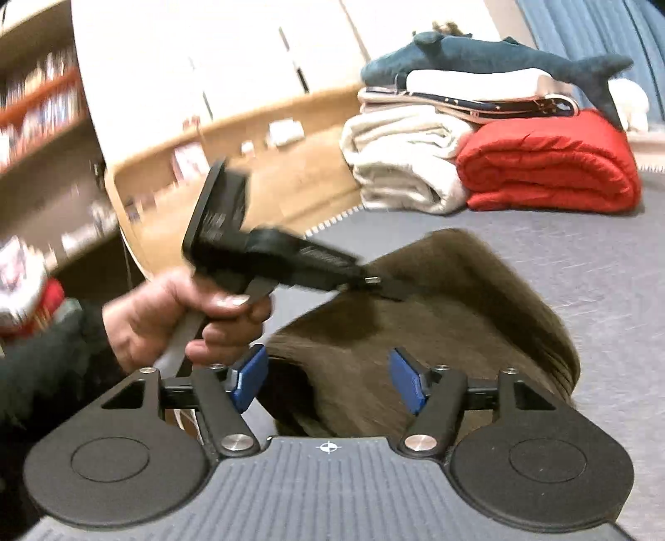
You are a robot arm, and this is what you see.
The red blanket at (x=549, y=167) to point (x=488, y=120), how far, in inches? Digits only.
=> 11.5
The plush shark at (x=499, y=54) to point (x=255, y=68), how far, in inches? Digits only.
=> 41.3
Point (x=143, y=83) to point (x=350, y=183), how far, in inches? Digits only.
=> 41.9
Point (x=318, y=497) to point (x=415, y=520), how far, in inches? Digits only.
=> 0.7
camera to point (x=350, y=183) distance pls
(in inches) Digits only.
=> 55.7
I'd like the distance from the camera to the plush shark at (x=499, y=54). (in inches) Digits only.
=> 28.9
Is point (x=415, y=520) nearer to the camera than the red blanket at (x=549, y=167), or the other way round?
=> point (x=415, y=520)
